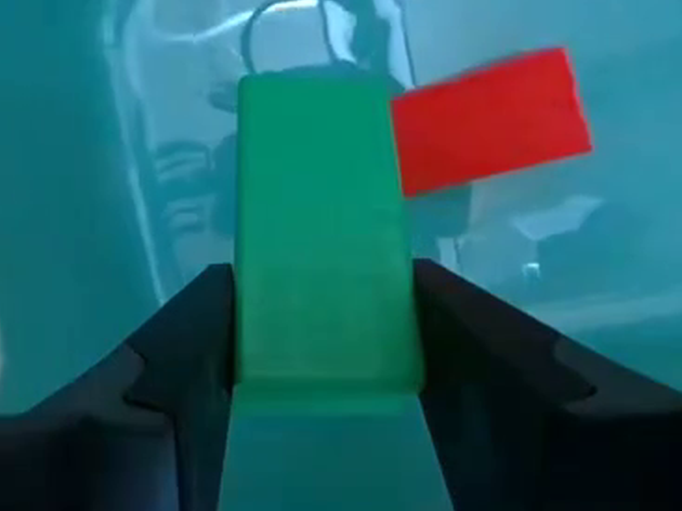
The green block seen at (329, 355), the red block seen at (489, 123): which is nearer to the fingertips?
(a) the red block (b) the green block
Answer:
(b)
